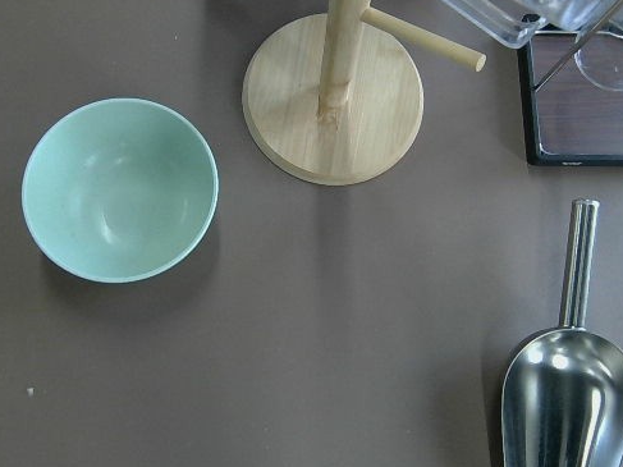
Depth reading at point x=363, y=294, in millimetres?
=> roughly 463 millimetres
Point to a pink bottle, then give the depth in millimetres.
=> No pink bottle in view, so I can't say.
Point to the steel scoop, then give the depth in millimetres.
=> x=571, y=434, 422 millimetres
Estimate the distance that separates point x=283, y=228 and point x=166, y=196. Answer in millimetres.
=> roughly 94 millimetres
